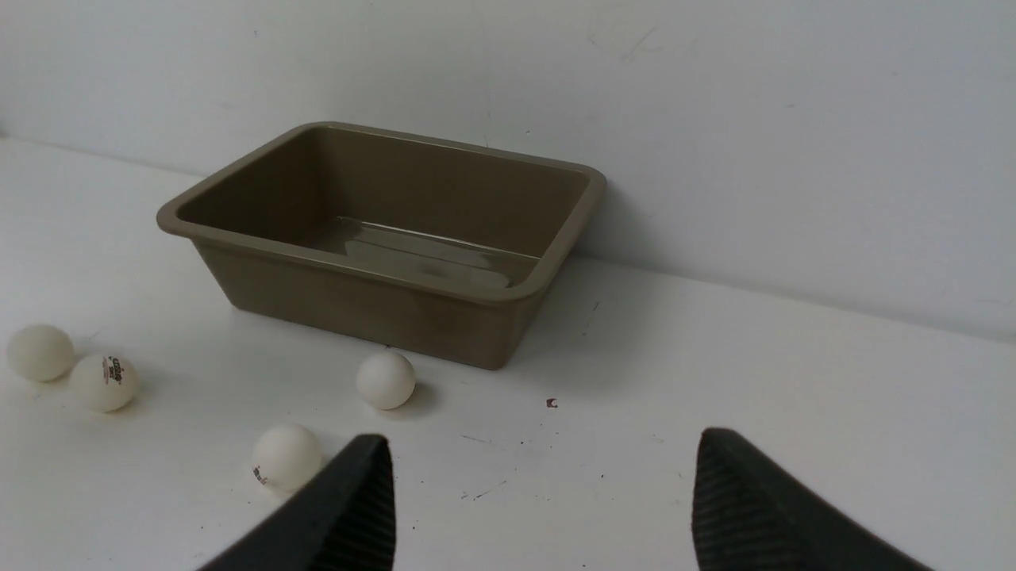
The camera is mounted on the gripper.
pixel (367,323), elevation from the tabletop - 0.027 m.
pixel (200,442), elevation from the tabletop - 0.000 m.
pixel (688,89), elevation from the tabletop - 0.171 m.
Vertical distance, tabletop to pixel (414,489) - 0.000 m.
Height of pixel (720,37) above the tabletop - 0.213 m.
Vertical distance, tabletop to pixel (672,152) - 0.115 m.
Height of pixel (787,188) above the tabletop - 0.099 m.
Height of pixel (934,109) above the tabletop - 0.180 m.
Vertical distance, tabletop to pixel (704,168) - 0.105 m.
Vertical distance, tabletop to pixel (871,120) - 0.165 m.
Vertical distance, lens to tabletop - 0.360 m.
